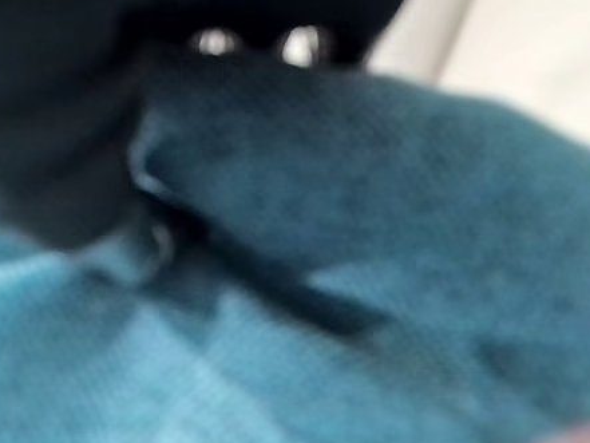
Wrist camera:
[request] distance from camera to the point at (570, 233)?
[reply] About 99 mm
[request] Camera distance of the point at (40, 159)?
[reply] About 56 mm
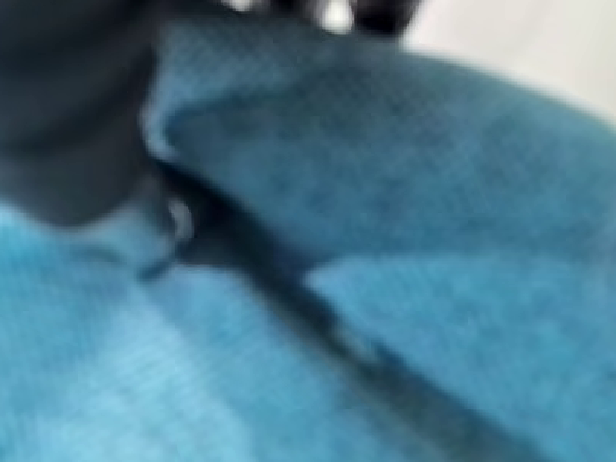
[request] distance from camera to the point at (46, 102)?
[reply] About 56 mm
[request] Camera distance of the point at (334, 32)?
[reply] About 84 mm
